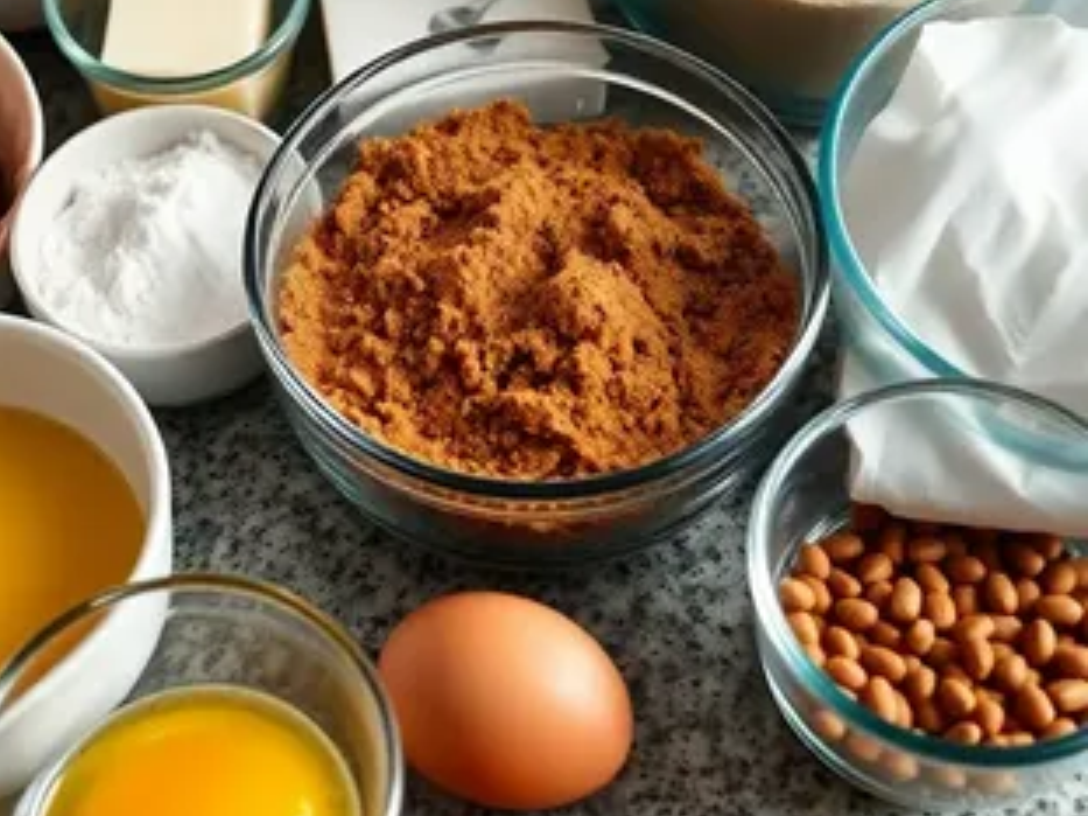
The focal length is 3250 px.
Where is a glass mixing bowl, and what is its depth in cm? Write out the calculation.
Position in the image: (554, 99)
Edge pixels: (498, 562), (561, 29)
Apparent size = sqrt((561 - 498)^2 + (562 - 29)^2) = 537 px
Physical size ≈ 12.5 cm
Depth = focal length * physical size / apparent size = 3250 * 12.5 / 537 = 75.7 cm
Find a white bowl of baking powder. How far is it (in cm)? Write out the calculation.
Position in the image: (148, 246)
Edge pixels: (138, 110), (159, 404)
Apparent size = sqrt((159 - 138)^2 + (404 - 110)^2) = 295 px
Physical size ≈ 6.8 cm
Depth = focal length * physical size / apparent size = 3250 * 6.8 / 295 = 74.9 cm
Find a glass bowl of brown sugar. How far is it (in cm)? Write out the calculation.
Position in the image: (533, 288)
Edge pixels: (253, 302), (820, 274)
Apparent size = sqrt((820 - 253)^2 + (302 - 274)^2) = 568 px
Physical size ≈ 12.8 cm
Depth = focal length * physical size / apparent size = 3250 * 12.8 / 568 = 73.2 cm
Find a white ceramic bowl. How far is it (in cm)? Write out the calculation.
Position in the image: (82, 166)
Edge pixels: (110, 117), (180, 404)
Apparent size = sqrt((180 - 110)^2 + (404 - 117)^2) = 295 px
Physical size ≈ 6.9 cm
Depth = focal length * physical size / apparent size = 3250 * 6.9 / 295 = 76.0 cm
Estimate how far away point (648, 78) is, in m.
0.779
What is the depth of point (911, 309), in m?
0.716
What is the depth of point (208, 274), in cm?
75.2
